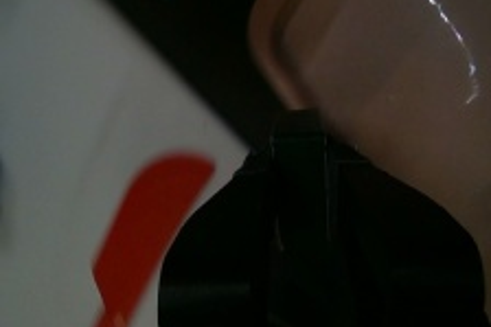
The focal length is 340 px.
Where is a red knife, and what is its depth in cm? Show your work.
Position in the image: (158, 198)
Edge pixels: (96, 258), (145, 283)
Span in the image = √((145 − 96)² + (283 − 258)²) = 55 px
Actual span ≈ 4.1 cm
Depth = focal length × actual span / span in the image = 340 × 4.1 / 55 = 25.3 cm
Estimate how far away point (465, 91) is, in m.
0.185
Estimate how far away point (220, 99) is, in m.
0.218
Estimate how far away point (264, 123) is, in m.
0.213
